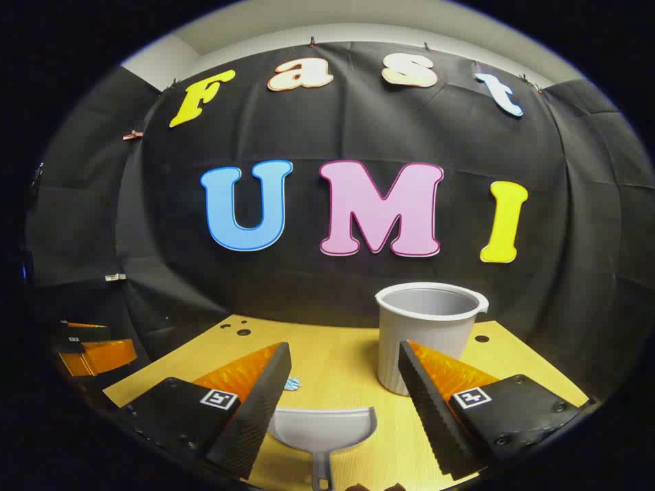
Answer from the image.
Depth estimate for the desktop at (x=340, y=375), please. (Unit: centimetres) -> Maybe 45.4 cm.
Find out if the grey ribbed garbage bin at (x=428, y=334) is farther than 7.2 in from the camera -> Yes.
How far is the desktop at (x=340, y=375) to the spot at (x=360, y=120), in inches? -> Best guess: 32.7 in.
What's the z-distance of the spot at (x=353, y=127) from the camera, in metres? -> It's about 0.586 m away.
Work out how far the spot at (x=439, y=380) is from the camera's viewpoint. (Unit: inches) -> Its depth is about 3.2 in.
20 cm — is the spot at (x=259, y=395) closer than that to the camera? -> Yes.
